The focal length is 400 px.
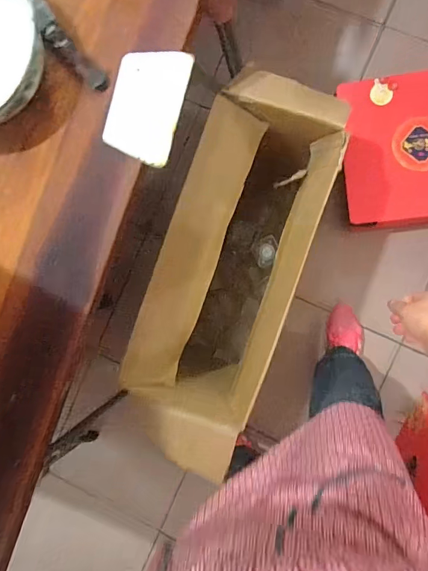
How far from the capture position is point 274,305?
31.05 inches

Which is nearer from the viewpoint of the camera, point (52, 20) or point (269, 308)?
point (52, 20)

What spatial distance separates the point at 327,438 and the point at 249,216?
63.7cm

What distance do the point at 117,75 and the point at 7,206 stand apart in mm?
243

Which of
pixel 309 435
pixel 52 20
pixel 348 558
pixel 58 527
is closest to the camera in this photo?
pixel 348 558

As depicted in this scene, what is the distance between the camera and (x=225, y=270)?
1126 mm

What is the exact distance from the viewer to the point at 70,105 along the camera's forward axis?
581 millimetres

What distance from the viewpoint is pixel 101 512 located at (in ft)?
4.664

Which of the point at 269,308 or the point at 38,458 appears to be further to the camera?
the point at 269,308

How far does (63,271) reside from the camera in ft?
1.935

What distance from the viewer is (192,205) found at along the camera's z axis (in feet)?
2.387

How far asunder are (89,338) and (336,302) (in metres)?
0.753

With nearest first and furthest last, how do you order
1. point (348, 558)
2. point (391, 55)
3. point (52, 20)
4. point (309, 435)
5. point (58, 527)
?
1. point (348, 558)
2. point (52, 20)
3. point (309, 435)
4. point (391, 55)
5. point (58, 527)

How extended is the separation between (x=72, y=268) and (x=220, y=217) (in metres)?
0.295

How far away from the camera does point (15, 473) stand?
596 mm

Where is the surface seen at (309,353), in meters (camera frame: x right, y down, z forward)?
(0.279, 0.195, 1.156)

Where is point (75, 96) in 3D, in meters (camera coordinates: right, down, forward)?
(-0.192, -0.266, 0.579)

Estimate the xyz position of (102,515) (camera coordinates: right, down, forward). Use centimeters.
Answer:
(-37.2, 77.8, 142.3)

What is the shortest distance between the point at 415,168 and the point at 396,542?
835 millimetres

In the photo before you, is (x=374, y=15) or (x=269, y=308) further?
(x=374, y=15)

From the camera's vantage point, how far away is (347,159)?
1.006 metres

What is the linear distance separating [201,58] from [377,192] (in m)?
0.514

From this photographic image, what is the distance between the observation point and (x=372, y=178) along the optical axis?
3.226 feet
